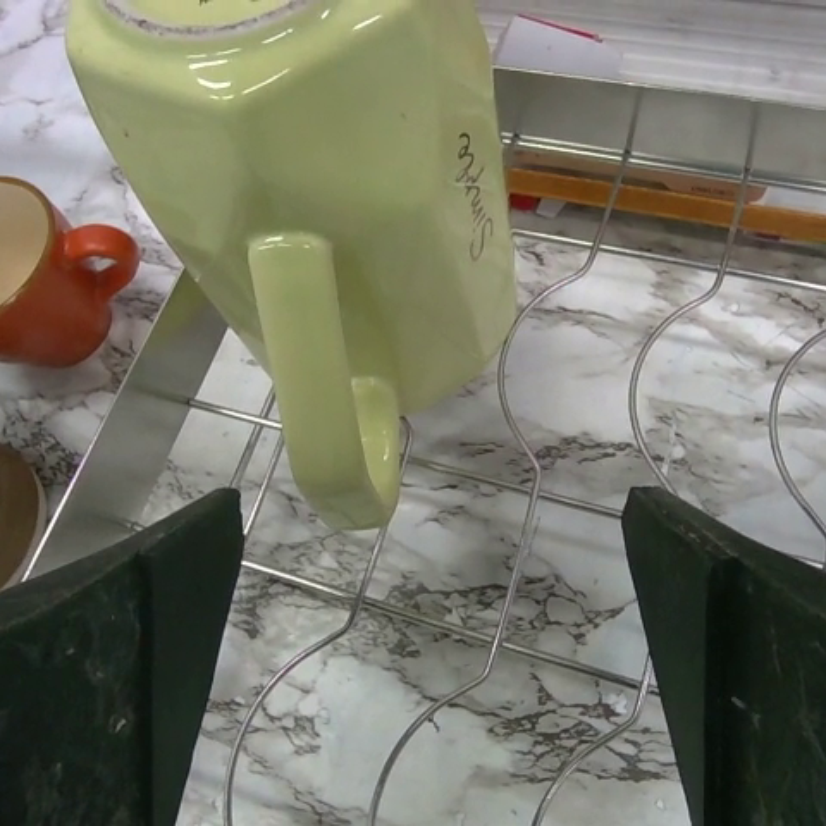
(1) Would lining up on the small orange-red cup at (14,276) mean heading right?
Solution: no
(2) How far does the hand have to reach forward to get level with the small orange-red cup at (14,276)?
Solution: 101 millimeters
